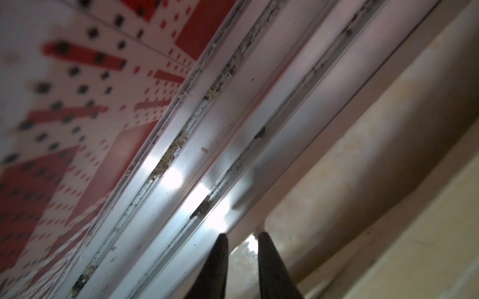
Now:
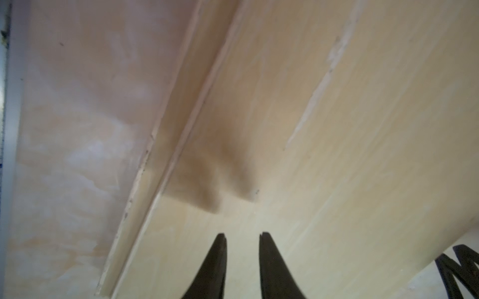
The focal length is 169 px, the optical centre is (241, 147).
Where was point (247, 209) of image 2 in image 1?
out of view
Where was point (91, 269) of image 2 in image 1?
out of view
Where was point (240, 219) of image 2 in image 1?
out of view
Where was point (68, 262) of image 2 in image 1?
out of view
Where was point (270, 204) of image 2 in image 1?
out of view
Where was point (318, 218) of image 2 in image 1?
out of view
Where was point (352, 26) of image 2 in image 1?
out of view
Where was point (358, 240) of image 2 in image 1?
out of view
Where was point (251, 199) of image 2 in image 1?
out of view
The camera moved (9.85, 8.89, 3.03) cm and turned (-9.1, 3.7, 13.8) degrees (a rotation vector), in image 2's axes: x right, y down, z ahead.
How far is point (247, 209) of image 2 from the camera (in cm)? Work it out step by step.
In image 1: out of view, so can't triangulate
Depth ≈ 11.4 cm
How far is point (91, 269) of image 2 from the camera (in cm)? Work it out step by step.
In image 1: out of view, so can't triangulate
Depth ≈ 13.6 cm
